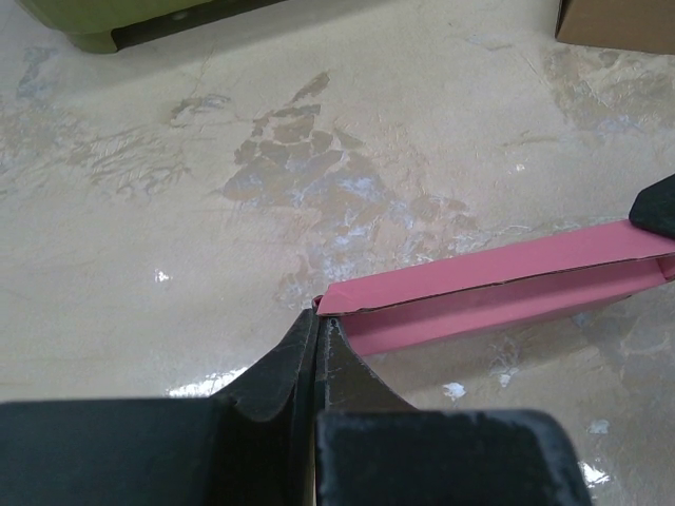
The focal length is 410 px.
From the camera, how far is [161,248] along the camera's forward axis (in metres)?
0.26

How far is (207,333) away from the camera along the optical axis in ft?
0.78

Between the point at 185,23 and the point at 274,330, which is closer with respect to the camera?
the point at 274,330

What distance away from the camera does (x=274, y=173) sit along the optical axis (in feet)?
0.89

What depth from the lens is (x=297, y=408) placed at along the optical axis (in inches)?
2.87

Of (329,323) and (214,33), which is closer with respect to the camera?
(329,323)

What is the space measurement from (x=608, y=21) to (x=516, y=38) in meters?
0.05

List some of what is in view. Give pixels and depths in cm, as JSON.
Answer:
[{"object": "paper box", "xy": [496, 283], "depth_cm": 14.4}]

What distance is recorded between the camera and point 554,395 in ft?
0.67

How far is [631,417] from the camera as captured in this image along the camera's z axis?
0.20m

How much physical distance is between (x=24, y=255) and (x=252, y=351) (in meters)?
0.18

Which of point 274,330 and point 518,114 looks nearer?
point 274,330

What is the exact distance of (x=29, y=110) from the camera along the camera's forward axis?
32.0 cm

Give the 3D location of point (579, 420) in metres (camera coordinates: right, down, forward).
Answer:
(0.116, 0.081, 0.200)

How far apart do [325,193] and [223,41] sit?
0.538ft

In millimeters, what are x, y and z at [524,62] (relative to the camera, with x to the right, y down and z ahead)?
(123, -132, 278)

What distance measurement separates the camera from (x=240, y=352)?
0.23 metres

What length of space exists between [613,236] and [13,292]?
33.6cm
